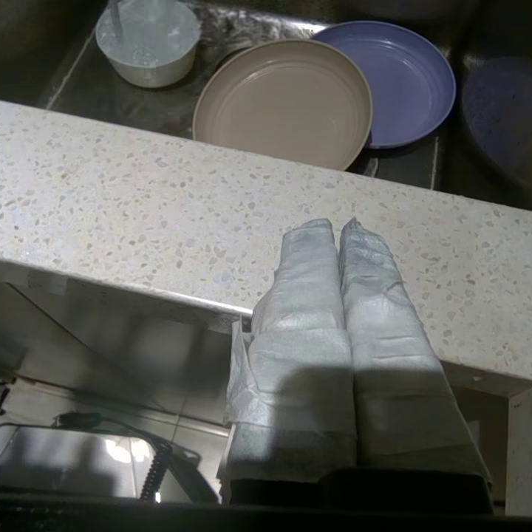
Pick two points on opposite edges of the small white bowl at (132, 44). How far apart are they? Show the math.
Real span ≈ 11.1 cm
Edges: (97, 44), (196, 44)
Span in the image = 196 − 97 = 99 px
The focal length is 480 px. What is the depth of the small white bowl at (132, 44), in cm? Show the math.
Depth = focal length × real span ÷ span in the image = 480 × 11.1 ÷ 99 = 53.8 cm
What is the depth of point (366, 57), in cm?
57.3
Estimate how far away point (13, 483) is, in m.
0.712
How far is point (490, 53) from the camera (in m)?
0.435
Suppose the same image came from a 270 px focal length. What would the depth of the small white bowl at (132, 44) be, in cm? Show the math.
Depth = focal length × real span ÷ span in the image = 270 × 11.1 ÷ 99 = 30.3 cm
